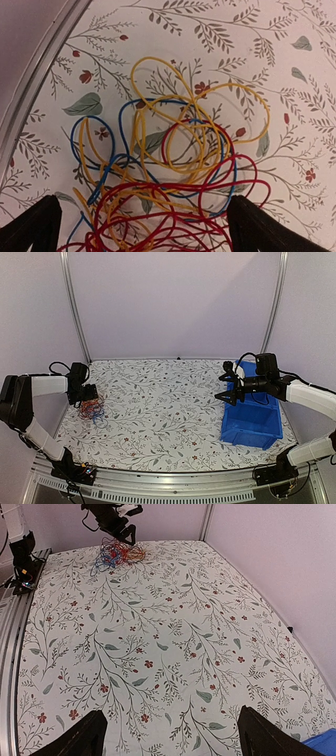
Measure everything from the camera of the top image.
Operator: What lateral and vertical jog brings the TCP onto the line toward the metal rail at pixel (32, 73) in meters?
Robot: Slide 0.112 m to the left and 0.038 m up.
Operator: How far must you still advance to be level with the metal rail at pixel (32, 73) in meters?
Robot: 0.117 m more.
